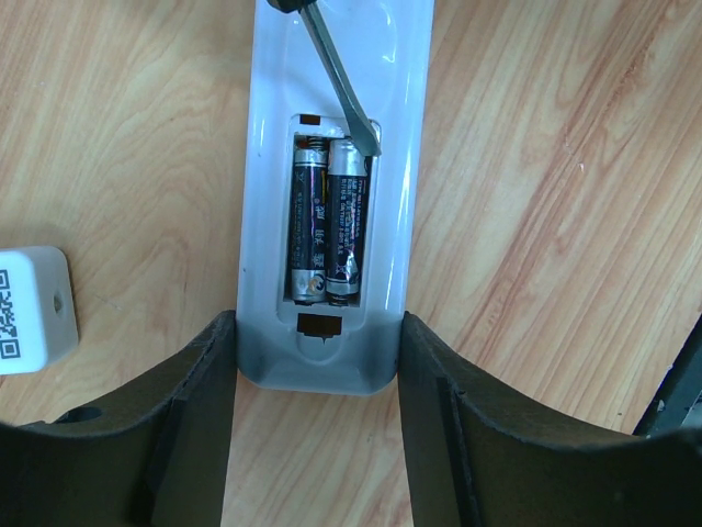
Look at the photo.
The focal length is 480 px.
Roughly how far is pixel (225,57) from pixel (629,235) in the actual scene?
approx. 0.139 m
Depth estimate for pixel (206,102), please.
approx. 0.143 m
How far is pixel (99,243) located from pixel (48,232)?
approx. 0.016 m
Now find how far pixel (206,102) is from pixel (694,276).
approx. 0.166 m
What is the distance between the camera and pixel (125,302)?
approx. 0.148 m
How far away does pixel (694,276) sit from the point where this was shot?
approx. 0.160 m
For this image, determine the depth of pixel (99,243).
approx. 0.145 m
